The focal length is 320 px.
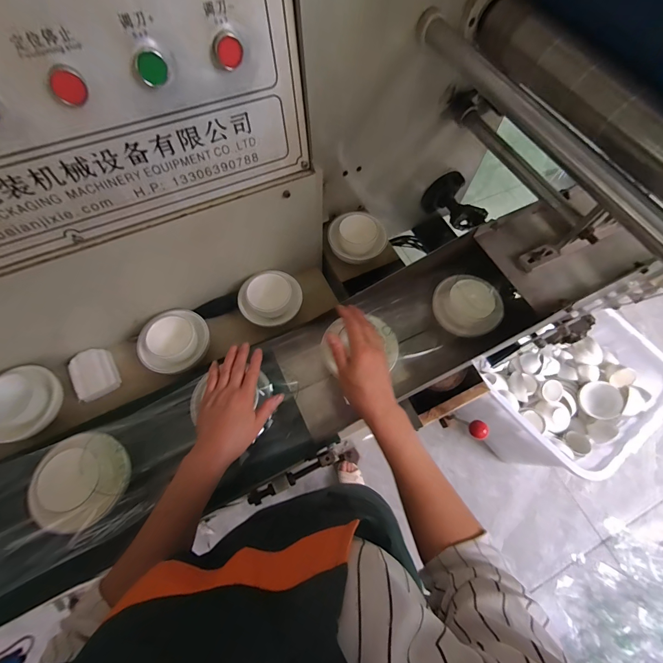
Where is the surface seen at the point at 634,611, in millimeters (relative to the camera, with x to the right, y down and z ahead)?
(965, 892, 1028)

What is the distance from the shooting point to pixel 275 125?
40.3 cm

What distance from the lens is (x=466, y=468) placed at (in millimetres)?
1260

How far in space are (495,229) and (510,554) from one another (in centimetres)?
121.3

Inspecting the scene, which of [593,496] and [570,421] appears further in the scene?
[593,496]

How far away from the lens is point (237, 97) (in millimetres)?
363

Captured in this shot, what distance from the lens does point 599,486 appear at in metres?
1.243

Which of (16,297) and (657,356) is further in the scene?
(657,356)

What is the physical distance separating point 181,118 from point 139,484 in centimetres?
46.4

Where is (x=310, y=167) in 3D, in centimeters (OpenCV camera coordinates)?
(-3.0, -23.7, 46.6)

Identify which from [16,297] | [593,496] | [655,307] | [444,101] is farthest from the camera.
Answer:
[655,307]

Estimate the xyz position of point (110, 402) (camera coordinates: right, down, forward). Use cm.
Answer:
(-36.9, 11.8, 54.0)

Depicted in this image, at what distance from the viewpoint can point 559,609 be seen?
3.536ft

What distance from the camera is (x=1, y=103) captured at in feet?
0.937

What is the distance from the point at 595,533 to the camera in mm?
1172

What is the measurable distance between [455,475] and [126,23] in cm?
142.2

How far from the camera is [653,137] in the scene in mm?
342

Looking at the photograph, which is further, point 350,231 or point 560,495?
point 560,495

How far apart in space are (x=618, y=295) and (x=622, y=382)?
647 millimetres

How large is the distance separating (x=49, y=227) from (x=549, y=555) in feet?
5.344

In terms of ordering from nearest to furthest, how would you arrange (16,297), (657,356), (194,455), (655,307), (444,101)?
(194,455), (16,297), (444,101), (657,356), (655,307)

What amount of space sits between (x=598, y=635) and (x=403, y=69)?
1.642m

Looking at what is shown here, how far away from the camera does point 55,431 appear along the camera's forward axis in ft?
1.649
